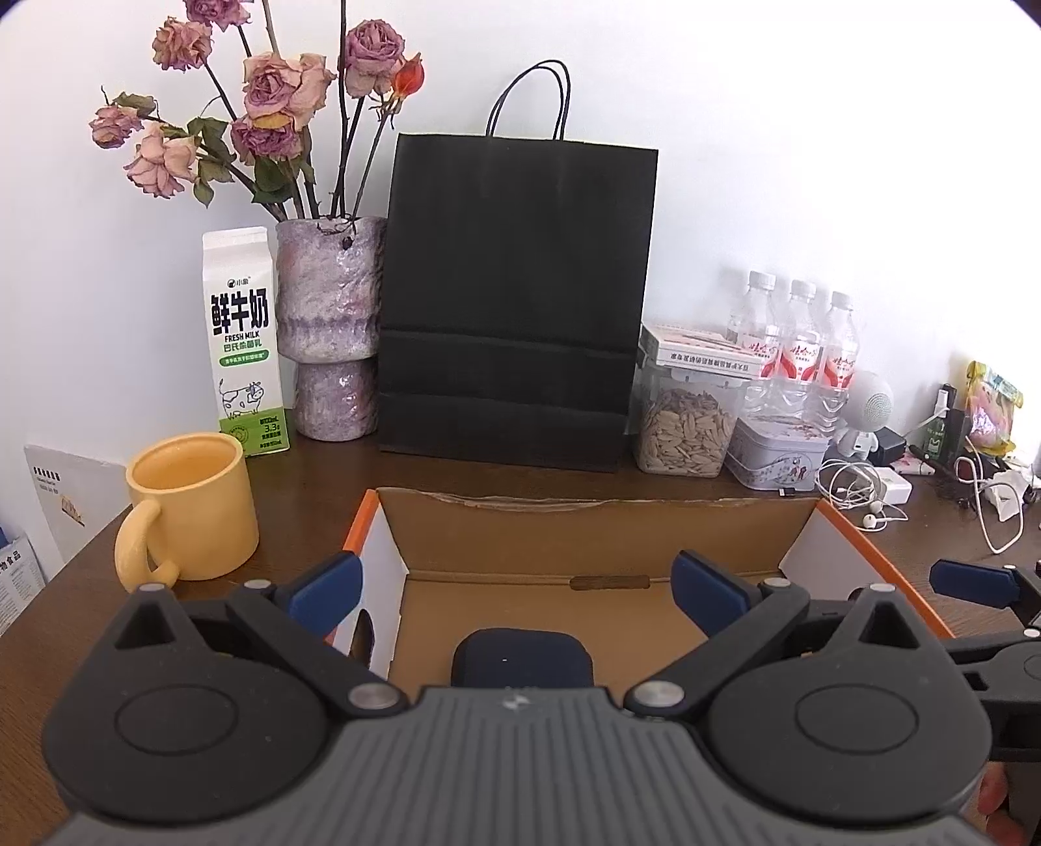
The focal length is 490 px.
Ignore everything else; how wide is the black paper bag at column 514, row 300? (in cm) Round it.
25 cm, roughly.

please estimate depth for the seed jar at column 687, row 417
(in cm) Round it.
That's 47 cm.

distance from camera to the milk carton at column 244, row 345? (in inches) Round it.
It's 16 in away.

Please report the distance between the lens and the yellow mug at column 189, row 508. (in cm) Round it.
26 cm or so.

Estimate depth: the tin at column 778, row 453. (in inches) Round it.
Approximately 18 in.

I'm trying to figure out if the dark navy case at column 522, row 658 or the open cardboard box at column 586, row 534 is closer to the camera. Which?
The closer one is the dark navy case.

